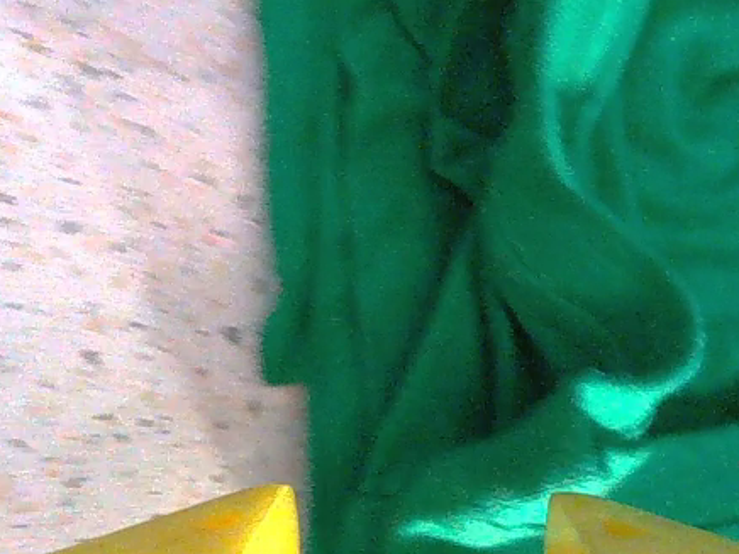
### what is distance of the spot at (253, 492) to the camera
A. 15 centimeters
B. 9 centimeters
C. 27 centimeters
B.

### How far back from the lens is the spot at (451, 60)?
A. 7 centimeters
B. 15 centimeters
B.

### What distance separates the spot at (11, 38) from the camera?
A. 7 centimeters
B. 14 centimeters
B.

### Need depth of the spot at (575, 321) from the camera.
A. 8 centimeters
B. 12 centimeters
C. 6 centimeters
B.

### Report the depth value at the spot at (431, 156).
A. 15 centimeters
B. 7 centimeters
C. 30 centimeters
A.

